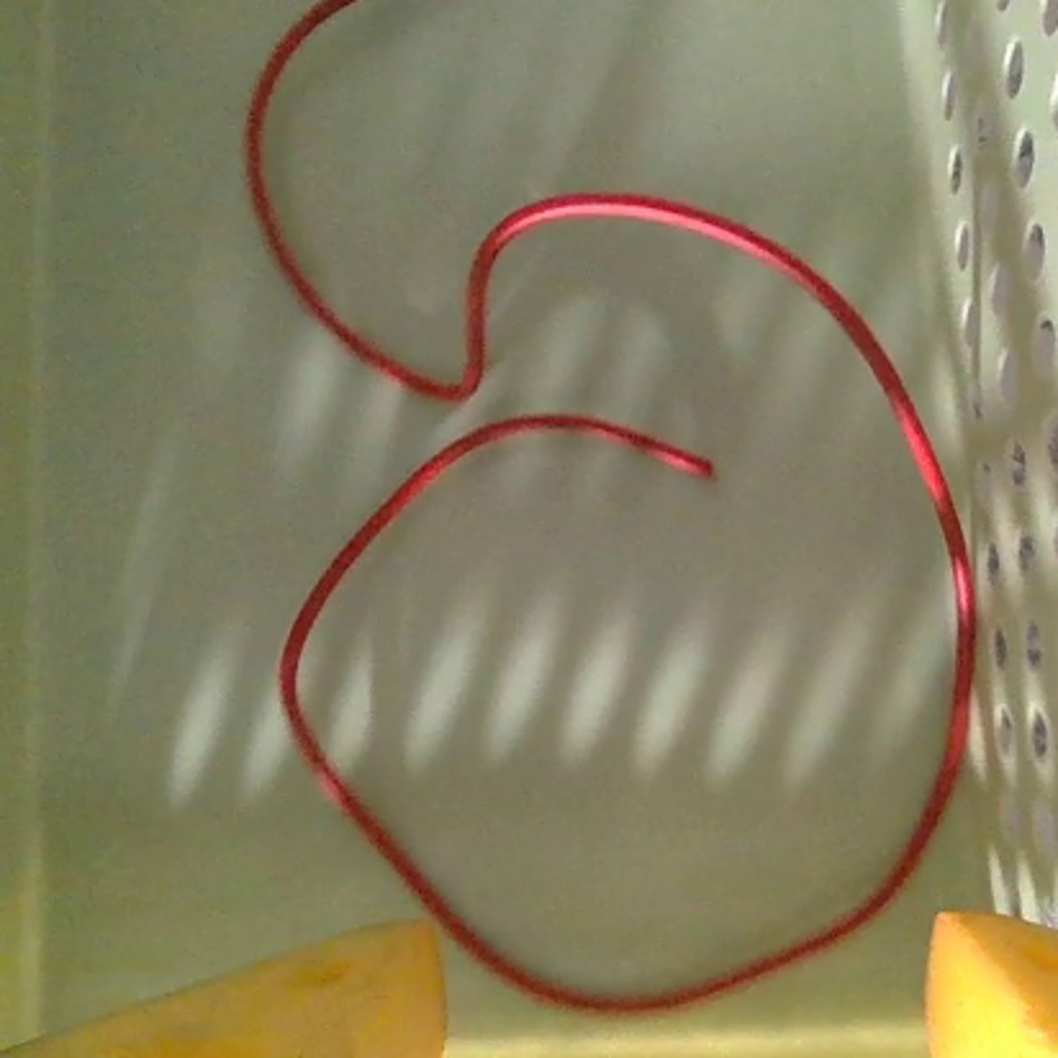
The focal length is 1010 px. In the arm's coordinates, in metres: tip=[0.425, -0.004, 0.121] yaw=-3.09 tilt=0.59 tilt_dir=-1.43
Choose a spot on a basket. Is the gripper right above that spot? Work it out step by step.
Basket: pixel (643, 702)
Going straight down, the gripper lands at: (712, 846)
Offset right in the picture ≈ -0.014 m
Offset up in the picture ≈ 0.029 m
Picture right, in the arm's axes = (cos(yaw), sin(yaw)) = (cos(-3.09), sin(-3.09)) = (-0.999, -0.052)
Picture up, in the arm's axes = (-sin(yaw), cos(yaw)) = (0.052, -0.999)
Move = offset right × picture right + offset up × picture up = -0.014 × (-0.999, -0.052) + 0.029 × (0.052, -0.999) = (0.015, -0.028) m
Goal = tip + move = (0.425, -0.004) + (0.015, -0.028) = (0.440, -0.032) m
Distance to move = √(0.015² + (-0.028)²) = 0.032 m
Lined up (within 0.02 m)? 0.032 ≥ 0.02, so no
